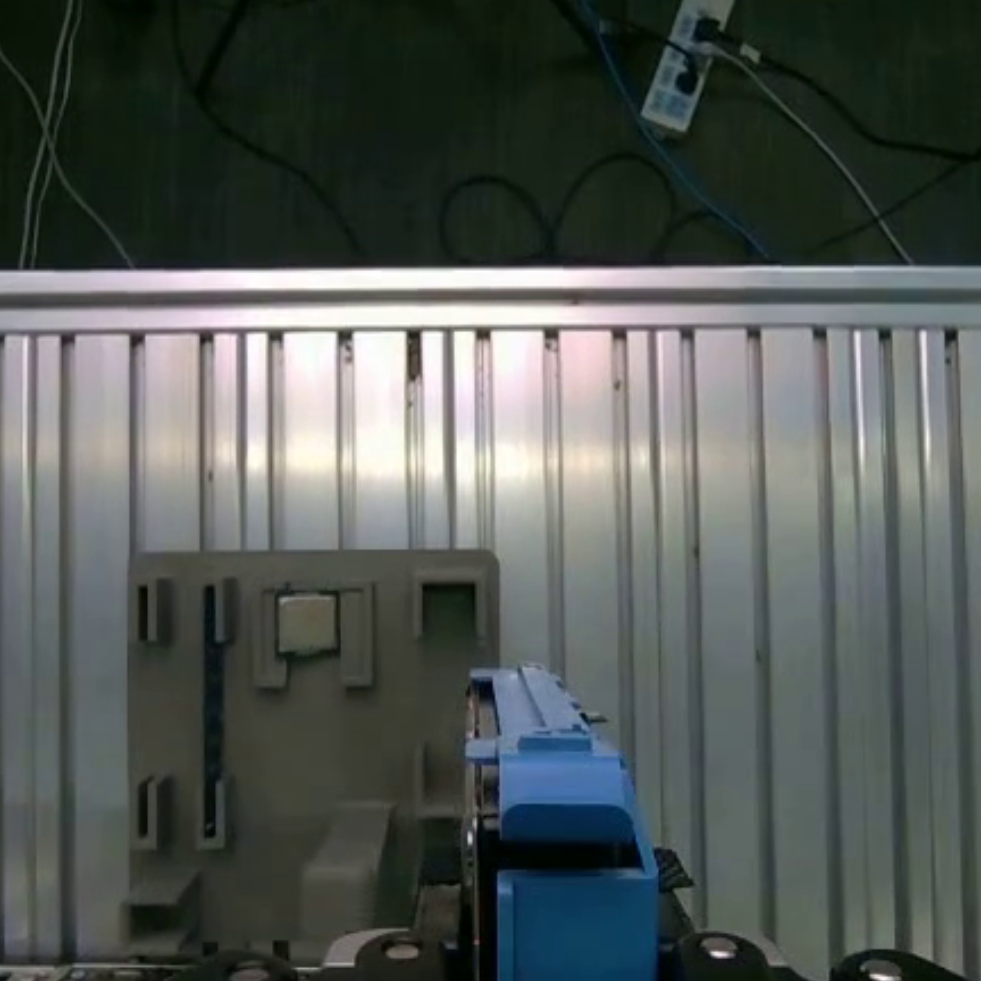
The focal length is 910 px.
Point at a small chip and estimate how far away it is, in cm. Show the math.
Location: (305, 625)
Edge pixels: (275, 623), (337, 623)
Size in pixels = 337 − 275 = 62 px
Physical size ≈ 3.3 cm
Distance = focal length × physical size / size in pixels = 910 × 3.3 / 62 = 48.4 cm
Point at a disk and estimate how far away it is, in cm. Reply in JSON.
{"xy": [559, 875], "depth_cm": 11.8}
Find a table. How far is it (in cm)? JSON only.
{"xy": [854, 671], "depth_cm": 52.5}
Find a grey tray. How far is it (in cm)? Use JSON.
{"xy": [312, 761], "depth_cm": 50.5}
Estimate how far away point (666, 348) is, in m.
0.530
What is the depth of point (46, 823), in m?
0.506
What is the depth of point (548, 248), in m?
1.380
